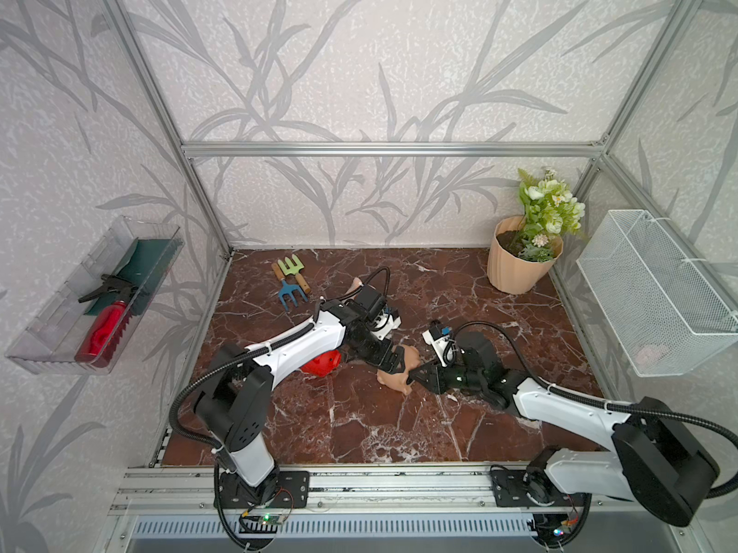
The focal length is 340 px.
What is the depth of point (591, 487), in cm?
55.6
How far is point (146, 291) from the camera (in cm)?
66.7
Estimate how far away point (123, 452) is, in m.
0.774
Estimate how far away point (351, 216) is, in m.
1.175
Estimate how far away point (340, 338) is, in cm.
61.3
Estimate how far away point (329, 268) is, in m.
1.176
